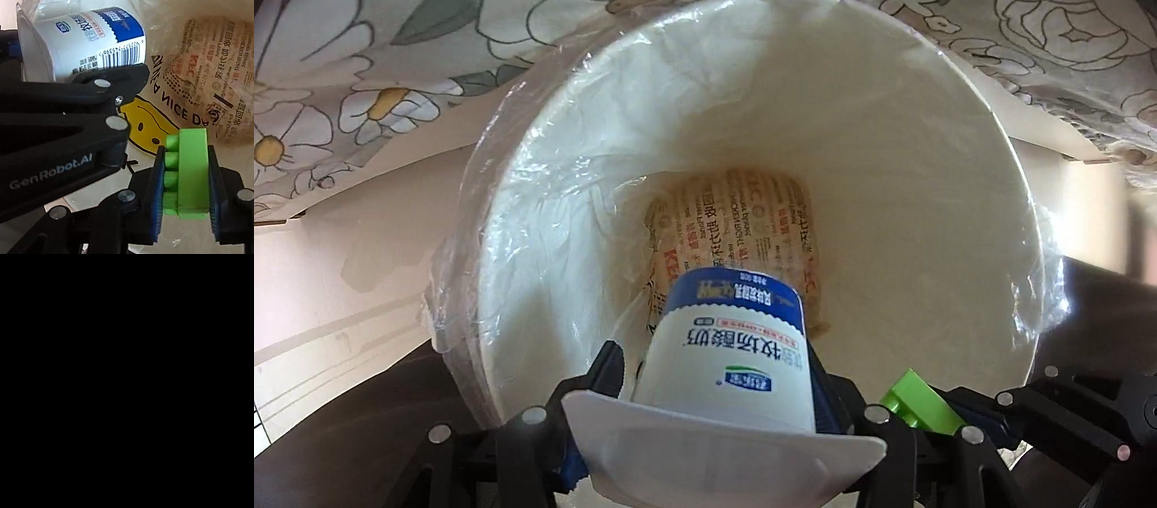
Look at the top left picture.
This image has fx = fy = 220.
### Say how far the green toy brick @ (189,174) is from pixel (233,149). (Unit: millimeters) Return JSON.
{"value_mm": 230}

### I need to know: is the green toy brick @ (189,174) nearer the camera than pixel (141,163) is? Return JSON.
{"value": true}

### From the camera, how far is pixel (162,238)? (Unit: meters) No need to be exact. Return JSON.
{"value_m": 0.15}

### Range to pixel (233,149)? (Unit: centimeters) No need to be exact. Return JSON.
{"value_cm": 29}

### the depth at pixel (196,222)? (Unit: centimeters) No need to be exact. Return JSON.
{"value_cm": 16}

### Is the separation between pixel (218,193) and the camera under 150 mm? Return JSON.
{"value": true}

